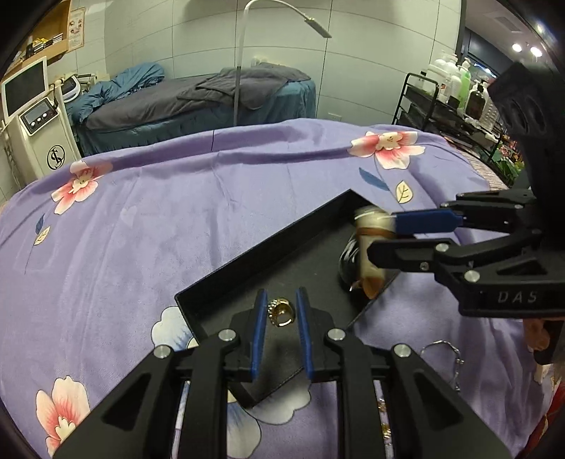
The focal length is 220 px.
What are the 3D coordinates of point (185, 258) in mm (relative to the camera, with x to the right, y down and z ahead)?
(-102, 21, 211)

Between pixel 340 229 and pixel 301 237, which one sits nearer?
pixel 301 237

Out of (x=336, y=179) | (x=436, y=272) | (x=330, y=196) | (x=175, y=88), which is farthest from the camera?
(x=175, y=88)

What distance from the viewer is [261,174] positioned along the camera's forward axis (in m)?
0.301

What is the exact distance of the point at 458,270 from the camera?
7.0cm

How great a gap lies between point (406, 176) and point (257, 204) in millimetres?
238

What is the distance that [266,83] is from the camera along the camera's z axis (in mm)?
613

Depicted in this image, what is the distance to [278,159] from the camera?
0.319m

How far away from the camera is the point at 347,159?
0.326 m

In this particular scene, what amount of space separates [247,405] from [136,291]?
0.528 ft

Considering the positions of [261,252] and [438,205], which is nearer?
[261,252]

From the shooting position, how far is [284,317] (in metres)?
0.163

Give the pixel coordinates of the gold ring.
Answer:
(281,313)

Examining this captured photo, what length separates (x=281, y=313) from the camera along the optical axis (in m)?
0.165

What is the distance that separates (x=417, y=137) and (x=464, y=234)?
24.6cm

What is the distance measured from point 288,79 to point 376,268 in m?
0.860

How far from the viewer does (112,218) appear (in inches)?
9.34

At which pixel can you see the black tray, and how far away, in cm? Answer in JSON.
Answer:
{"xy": [247, 261], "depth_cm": 17.1}

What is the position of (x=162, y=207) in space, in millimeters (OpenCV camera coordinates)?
(-161, -43, 256)
